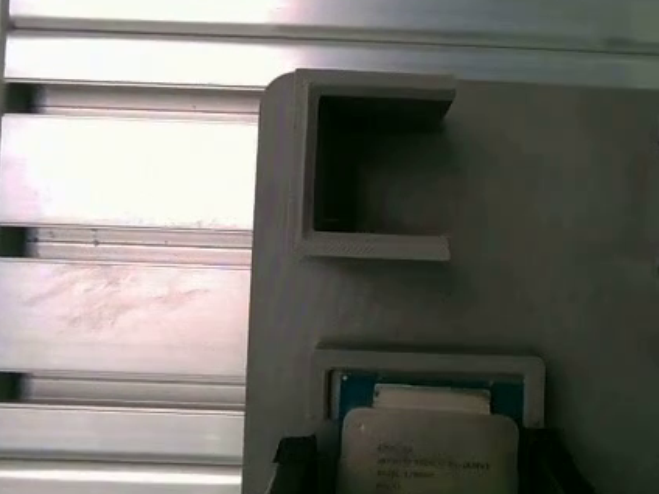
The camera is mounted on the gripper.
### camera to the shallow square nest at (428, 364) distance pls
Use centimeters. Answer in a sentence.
The shallow square nest at (428, 364) has a depth from the camera of 15.1 centimeters.

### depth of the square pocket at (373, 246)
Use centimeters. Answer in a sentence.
In camera coordinates, the square pocket at (373, 246) has a depth of 12.6 centimeters.

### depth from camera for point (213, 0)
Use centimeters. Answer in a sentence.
Point (213, 0) is at a depth of 17.2 centimeters.

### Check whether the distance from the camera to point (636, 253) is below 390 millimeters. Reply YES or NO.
YES

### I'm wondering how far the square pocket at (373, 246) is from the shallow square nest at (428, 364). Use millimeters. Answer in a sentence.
Taking depth into account, the shallow square nest at (428, 364) and the square pocket at (373, 246) are 40 millimeters apart.

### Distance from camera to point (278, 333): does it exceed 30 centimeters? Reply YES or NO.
NO

